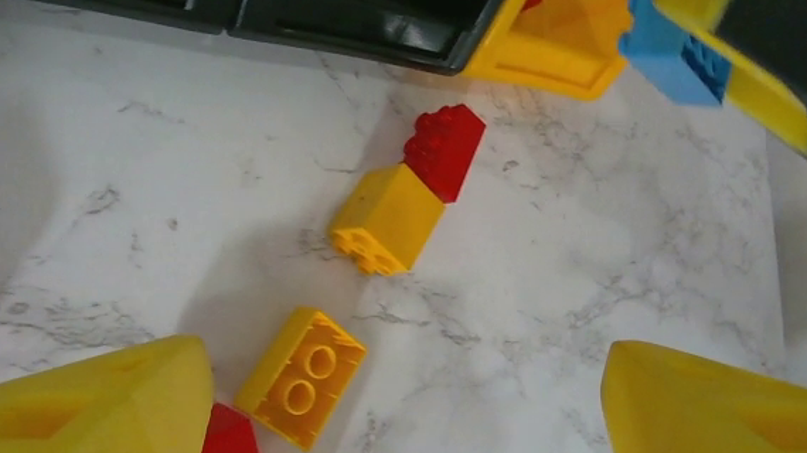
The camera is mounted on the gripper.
In terms of distance to the camera, between the yellow brick @ (390,217) and the blue lego @ (676,61) the larger belongs to the yellow brick.
The estimated distance from the yellow lego @ (292,394) to the blue lego @ (676,61) is 19.5cm.
The physical width of the yellow brick @ (390,217) comes out to 4.1cm.
From the image, the width of the yellow lego @ (292,394) is estimated at 3.4cm.
The yellow lego @ (292,394) sits 22.2cm from the camera.
